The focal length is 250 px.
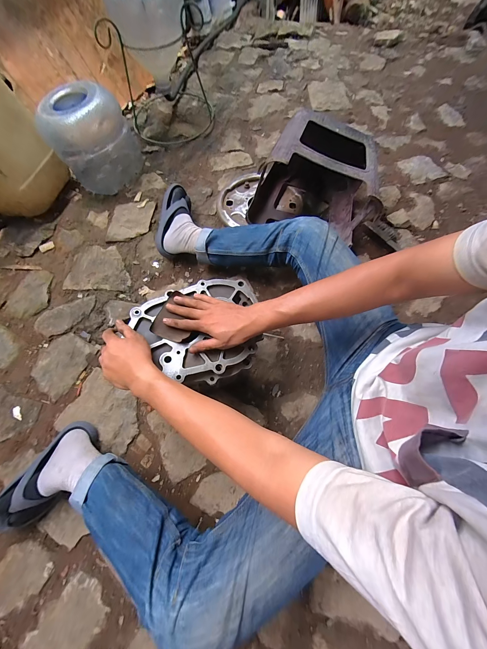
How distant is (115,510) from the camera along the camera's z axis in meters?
0.45

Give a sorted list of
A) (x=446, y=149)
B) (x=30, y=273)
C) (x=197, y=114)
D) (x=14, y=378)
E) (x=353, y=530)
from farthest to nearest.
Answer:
(x=197, y=114)
(x=446, y=149)
(x=30, y=273)
(x=14, y=378)
(x=353, y=530)

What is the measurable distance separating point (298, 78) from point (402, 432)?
1.53 metres

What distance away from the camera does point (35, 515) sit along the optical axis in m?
0.56

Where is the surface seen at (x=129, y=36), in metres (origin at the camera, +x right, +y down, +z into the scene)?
(-0.349, -0.882, 0.782)

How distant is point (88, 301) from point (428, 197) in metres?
1.19

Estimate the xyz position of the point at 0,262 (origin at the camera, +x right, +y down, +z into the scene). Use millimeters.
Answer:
(-801, -201, 834)

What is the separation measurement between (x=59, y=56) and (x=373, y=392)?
1441mm

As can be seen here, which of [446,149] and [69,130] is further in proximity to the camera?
[446,149]

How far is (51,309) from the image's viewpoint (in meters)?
0.77

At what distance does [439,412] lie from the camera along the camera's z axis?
282mm

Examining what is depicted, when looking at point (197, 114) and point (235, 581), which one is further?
point (197, 114)

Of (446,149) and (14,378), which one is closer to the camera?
(14,378)

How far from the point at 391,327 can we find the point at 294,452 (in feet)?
1.07

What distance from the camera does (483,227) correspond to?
10.40 inches

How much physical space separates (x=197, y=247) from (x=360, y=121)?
0.94m

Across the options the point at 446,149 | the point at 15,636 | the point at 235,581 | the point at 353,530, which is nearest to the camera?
the point at 353,530

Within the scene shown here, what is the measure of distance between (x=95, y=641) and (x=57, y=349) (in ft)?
2.13

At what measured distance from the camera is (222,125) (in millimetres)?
1068

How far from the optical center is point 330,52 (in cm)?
123.4

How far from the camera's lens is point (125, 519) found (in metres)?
0.43

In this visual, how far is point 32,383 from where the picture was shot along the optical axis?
68.9 cm

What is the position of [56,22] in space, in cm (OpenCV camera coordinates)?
(-63.2, -101.7, 86.0)
